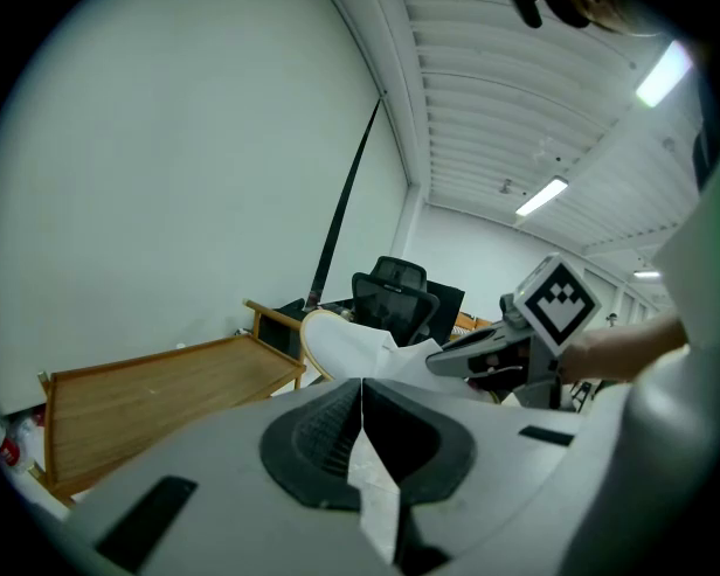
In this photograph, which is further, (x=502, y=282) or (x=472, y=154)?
(x=502, y=282)

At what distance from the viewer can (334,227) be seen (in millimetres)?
1305

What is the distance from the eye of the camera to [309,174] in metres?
0.88

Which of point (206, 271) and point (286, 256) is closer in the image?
point (206, 271)

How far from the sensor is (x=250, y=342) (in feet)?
1.88

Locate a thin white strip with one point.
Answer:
(378,504)

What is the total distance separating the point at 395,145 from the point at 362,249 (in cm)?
138.0

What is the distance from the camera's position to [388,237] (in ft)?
8.29

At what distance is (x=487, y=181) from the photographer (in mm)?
2245

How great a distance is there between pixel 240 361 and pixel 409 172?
308.1 centimetres

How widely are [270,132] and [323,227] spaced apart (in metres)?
0.68

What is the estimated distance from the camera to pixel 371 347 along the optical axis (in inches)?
9.52

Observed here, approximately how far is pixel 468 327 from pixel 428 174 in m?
2.94

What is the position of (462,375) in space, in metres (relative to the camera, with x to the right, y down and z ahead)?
(0.119, 0.102, 0.176)

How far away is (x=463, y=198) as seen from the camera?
309.1 cm

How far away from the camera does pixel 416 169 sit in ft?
7.64

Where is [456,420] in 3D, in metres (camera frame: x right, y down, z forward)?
(0.035, 0.048, 0.051)

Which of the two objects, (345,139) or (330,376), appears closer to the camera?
(330,376)
